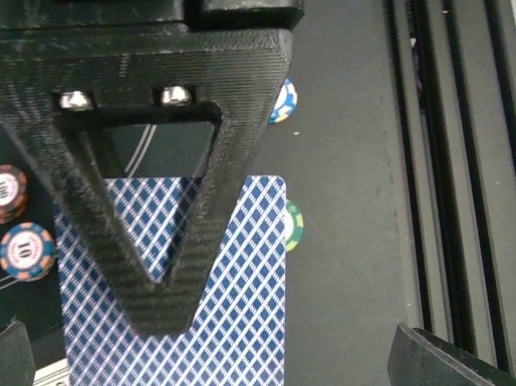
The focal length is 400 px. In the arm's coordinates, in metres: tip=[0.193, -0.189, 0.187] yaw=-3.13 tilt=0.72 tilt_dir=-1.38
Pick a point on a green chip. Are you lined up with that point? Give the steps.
Green chip: pixel (294, 224)
Going straight down, the gripper lands at: (219, 345)
Gap right in the picture ~ 0.030 m
Gap up in the picture ~ 0.068 m
Picture right, in the arm's axes = (cos(yaw), sin(yaw)) = (cos(-3.13), sin(-3.13)) = (-1.000, -0.012)
Picture up, in the arm's axes = (-sin(yaw), cos(yaw)) = (0.012, -1.000)
Move = gap right * picture right + gap up * picture up = 0.030 * (-1.000, -0.012) + 0.068 * (0.012, -1.000) = (-0.029, -0.068) m
New position = tip + move = (0.193, -0.189) + (-0.029, -0.068) = (0.164, -0.257) m
Length of the move = sqrt((-0.029)**2 + (-0.068)**2) = 0.074 m
Lined up (within 0.02 m)? 0.074 >= 0.02, so no
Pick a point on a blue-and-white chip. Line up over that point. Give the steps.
Blue-and-white chip: pixel (288, 98)
Going straight down, the gripper lands at: (219, 345)
Gap right in the picture ~ 0.032 m
Gap up in the picture ~ 0.168 m
Picture right, in the arm's axes = (cos(yaw), sin(yaw)) = (cos(-3.13), sin(-3.13)) = (-1.000, -0.012)
Picture up, in the arm's axes = (-sin(yaw), cos(yaw)) = (0.012, -1.000)
Move = gap right * picture right + gap up * picture up = 0.032 * (-1.000, -0.012) + 0.168 * (0.012, -1.000) = (-0.030, -0.168) m
New position = tip + move = (0.193, -0.189) + (-0.030, -0.168) = (0.163, -0.357) m
Length of the move = sqrt((-0.030)**2 + (-0.168)**2) = 0.171 m
Already lined up (within 0.02 m)? 0.171 >= 0.02, so no
